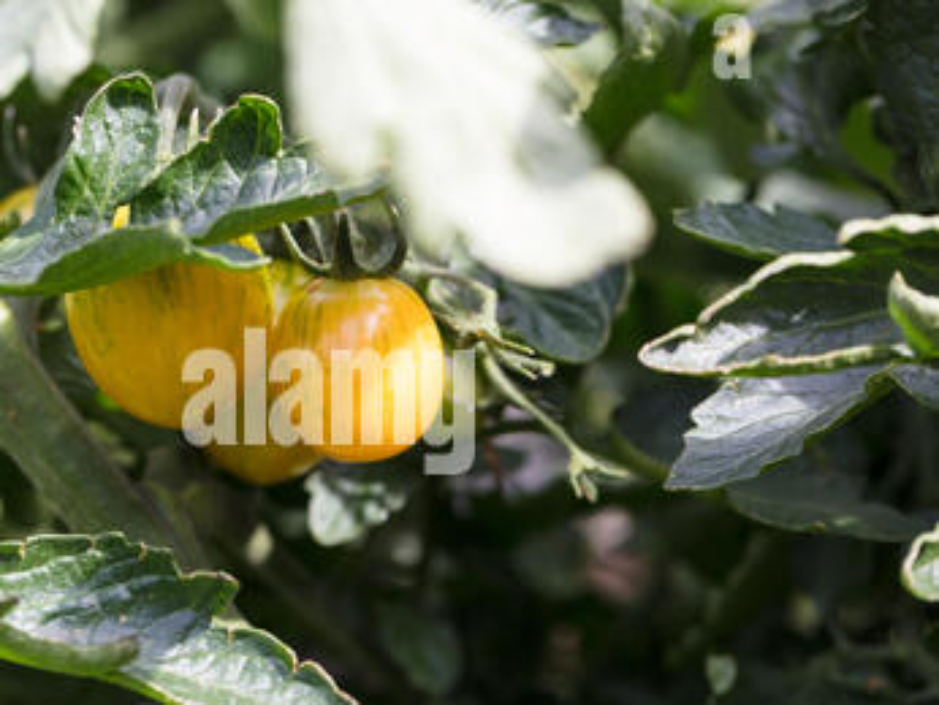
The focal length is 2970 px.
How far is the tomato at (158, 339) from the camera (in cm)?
52.8
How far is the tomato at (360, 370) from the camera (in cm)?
52.8
